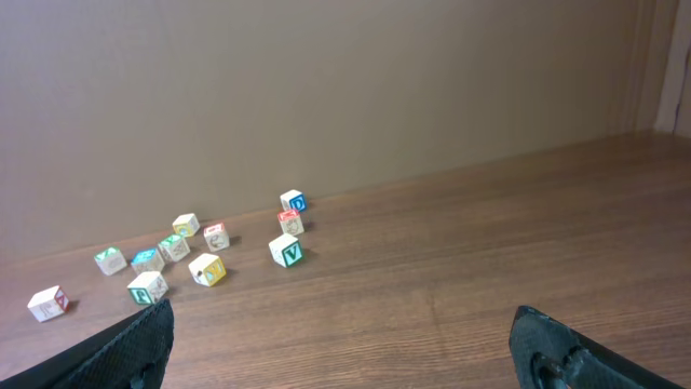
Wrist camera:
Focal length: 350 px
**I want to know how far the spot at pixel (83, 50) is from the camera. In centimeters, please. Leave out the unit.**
51.2

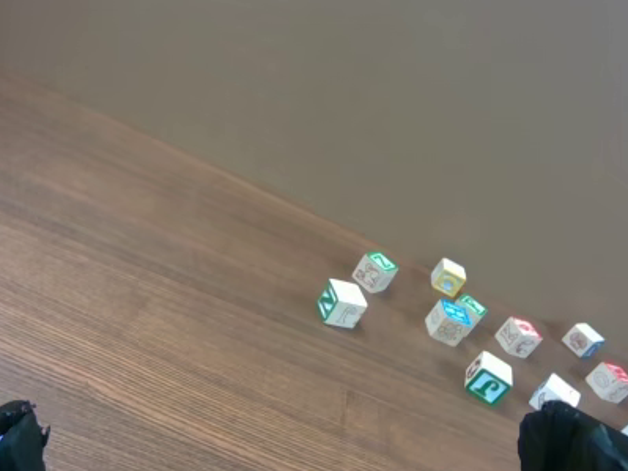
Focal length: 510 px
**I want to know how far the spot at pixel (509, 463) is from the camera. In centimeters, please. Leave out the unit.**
39.6

